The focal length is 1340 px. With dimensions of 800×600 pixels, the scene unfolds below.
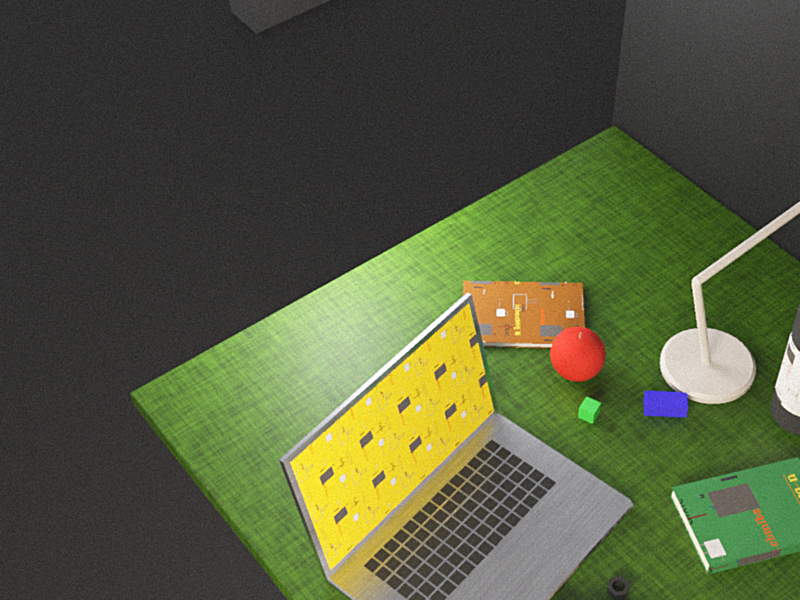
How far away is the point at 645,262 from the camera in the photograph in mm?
2087

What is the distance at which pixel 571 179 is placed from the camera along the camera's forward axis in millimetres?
2220

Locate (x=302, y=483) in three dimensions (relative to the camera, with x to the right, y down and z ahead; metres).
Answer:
(-0.118, 0.222, 1.616)

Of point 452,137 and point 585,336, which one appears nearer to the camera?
point 585,336

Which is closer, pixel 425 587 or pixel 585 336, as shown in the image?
pixel 425 587

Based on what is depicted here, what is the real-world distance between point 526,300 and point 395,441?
1.321ft

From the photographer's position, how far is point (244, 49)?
12.851 feet

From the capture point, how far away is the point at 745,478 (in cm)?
178.6

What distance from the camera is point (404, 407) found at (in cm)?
171.9

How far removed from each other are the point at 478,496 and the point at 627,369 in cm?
31.9

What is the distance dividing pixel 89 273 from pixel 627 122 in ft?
5.15

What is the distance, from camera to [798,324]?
174.0 cm

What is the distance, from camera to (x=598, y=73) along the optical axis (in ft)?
12.46

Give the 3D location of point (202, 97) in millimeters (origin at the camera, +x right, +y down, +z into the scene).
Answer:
(-557, -571, 3772)

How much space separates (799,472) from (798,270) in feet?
1.31

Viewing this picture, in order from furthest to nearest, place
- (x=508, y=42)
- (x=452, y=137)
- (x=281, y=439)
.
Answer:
(x=508, y=42), (x=452, y=137), (x=281, y=439)

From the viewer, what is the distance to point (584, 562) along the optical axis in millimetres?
1724

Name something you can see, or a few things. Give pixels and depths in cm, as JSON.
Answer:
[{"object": "nut", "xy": [620, 583], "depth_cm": 169.9}, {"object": "cube", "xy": [589, 410], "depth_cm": 186.7}]
